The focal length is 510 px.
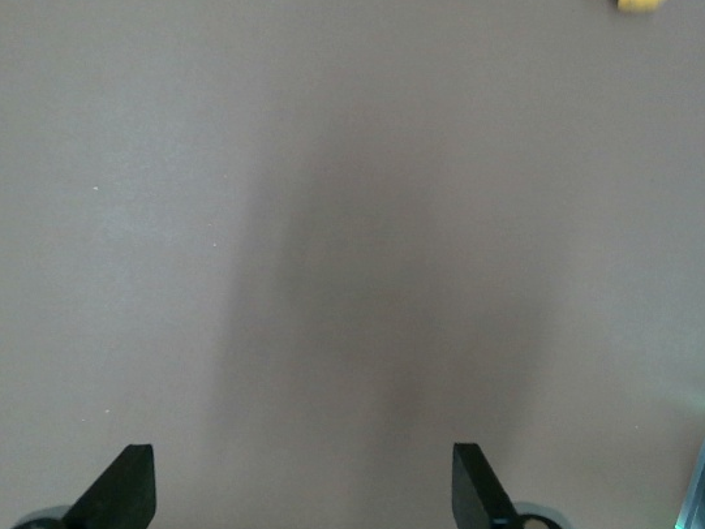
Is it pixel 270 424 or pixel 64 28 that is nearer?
pixel 64 28

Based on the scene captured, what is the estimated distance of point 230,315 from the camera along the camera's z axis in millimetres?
390

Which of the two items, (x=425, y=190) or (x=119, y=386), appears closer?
(x=119, y=386)

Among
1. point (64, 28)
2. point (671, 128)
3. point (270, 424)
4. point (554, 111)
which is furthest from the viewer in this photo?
point (671, 128)

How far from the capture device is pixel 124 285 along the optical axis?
0.369 meters

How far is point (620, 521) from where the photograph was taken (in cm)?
51.1

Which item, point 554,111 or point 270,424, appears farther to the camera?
point 554,111

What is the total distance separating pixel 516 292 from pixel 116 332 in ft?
1.089

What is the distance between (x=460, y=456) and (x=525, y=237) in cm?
33.8

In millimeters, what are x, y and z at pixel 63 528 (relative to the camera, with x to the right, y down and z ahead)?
(-62, 56, 105)

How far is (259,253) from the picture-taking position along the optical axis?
0.391m

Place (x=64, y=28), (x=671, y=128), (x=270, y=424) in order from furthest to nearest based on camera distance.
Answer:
(x=671, y=128) > (x=270, y=424) > (x=64, y=28)

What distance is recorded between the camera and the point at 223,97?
37.1 centimetres

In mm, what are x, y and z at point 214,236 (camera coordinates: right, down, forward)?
(-105, -21, 381)

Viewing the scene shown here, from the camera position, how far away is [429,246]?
0.425m

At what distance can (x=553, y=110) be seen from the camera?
1.442 ft

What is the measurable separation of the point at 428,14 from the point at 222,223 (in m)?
0.233

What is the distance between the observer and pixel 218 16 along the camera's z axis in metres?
0.364

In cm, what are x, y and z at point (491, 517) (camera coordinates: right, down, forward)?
(3.1, 5.7, 11.4)

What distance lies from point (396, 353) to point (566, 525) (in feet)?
0.840

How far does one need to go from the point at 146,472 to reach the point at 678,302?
51.5 centimetres

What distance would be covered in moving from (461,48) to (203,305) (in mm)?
292

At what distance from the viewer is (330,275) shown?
1.335 ft
